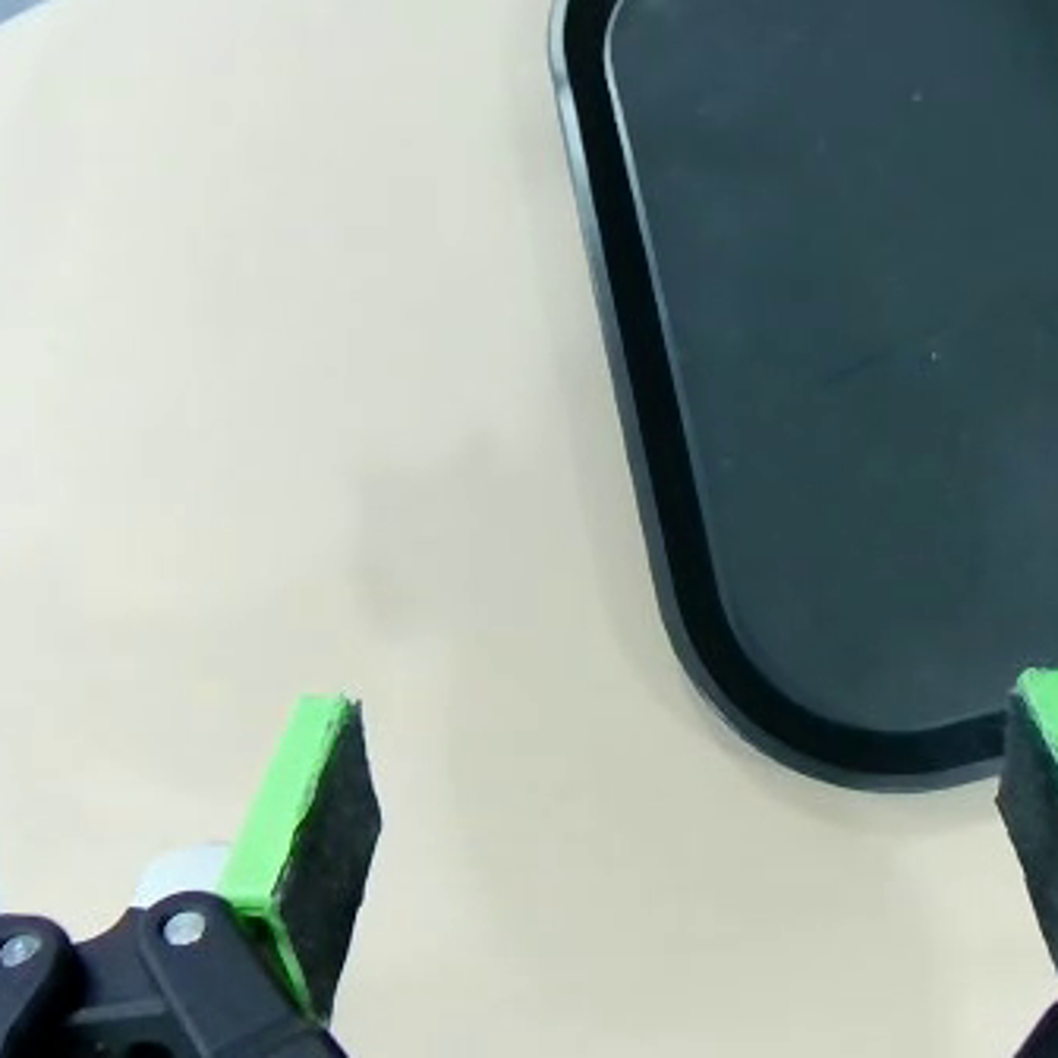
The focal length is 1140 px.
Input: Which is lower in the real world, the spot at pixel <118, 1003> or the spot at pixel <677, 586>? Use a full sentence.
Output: Of the spot at pixel <118, 1003> and the spot at pixel <677, 586>, the spot at pixel <677, 586> is lower.
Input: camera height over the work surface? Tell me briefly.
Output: The lens's height over the work surface is 0.29m.
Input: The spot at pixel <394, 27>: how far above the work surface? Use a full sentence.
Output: Relative to the work surface, the height of the spot at pixel <394, 27> is 0.00m.
